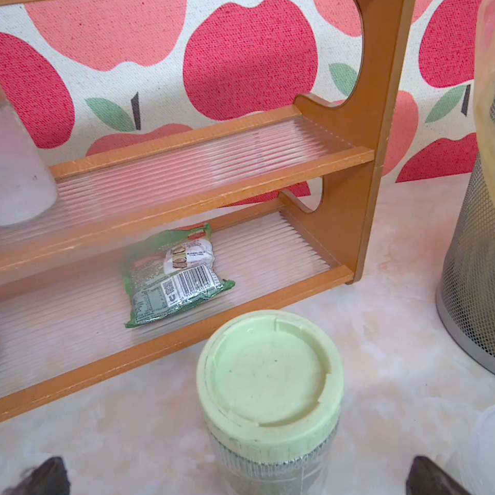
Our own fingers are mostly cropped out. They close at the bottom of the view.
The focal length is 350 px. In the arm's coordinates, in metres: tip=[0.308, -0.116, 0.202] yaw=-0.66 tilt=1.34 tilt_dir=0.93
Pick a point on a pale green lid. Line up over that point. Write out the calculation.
Pale green lid: pixel (268, 396)
Where the gripper would land: below the image
Error right in the image ≈ 0.011 m
Error up in the image ≈ 0.058 m
Image right, in the arm's axes = (cos(yaw), sin(yaw)) = (cos(-0.66), sin(-0.66)) = (0.790, -0.613)
Image up, in the arm's axes = (-sin(yaw), cos(yaw)) = (0.613, 0.790)
Move = error right · image right + error up · image up = 0.011 · (0.790, -0.613) + 0.058 · (0.613, 0.790) = (0.044, 0.039) m
Target = tip + move = (0.308, -0.116) + (0.044, 0.039) = (0.352, -0.077) m
Distance to move = √(0.044² + 0.039²) = 0.059 m
Lined up before moving (within 0.02 m)? 0.059 ≥ 0.02, so no
